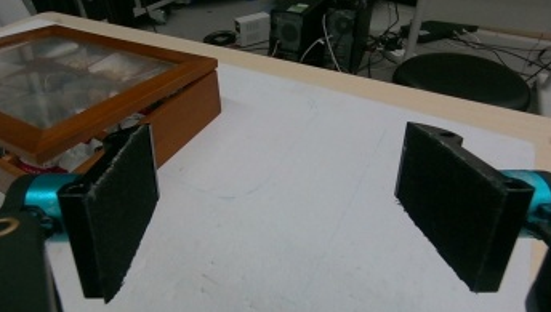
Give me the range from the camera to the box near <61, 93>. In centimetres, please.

approximately 31.8 centimetres

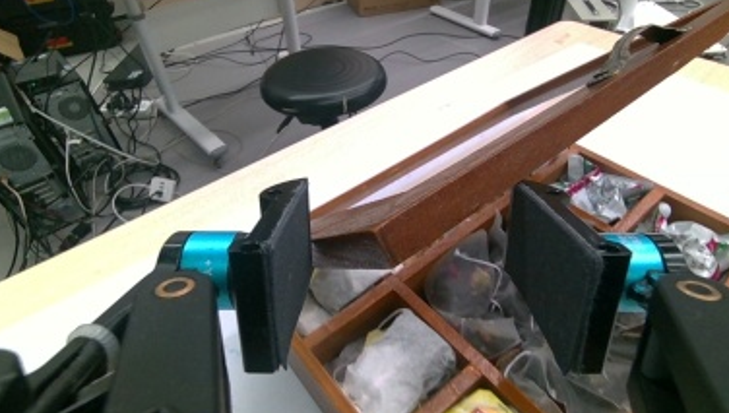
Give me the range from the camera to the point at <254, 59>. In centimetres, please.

approximately 212.0 centimetres

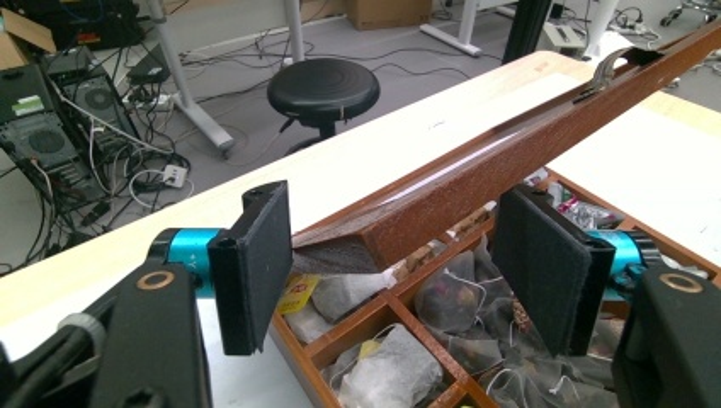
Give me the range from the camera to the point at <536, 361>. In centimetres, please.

approximately 22.3 centimetres

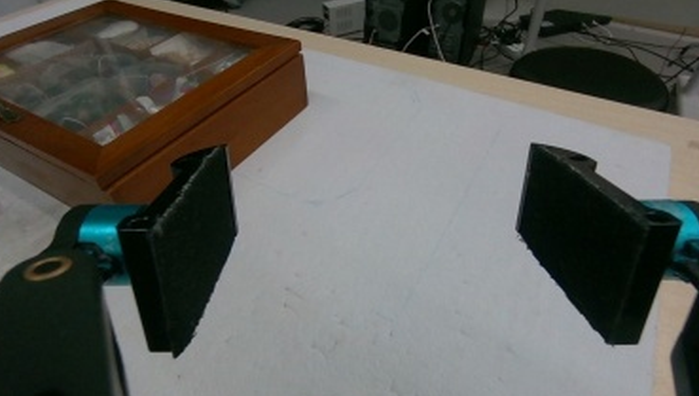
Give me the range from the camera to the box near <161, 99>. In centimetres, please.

approximately 30.1 centimetres

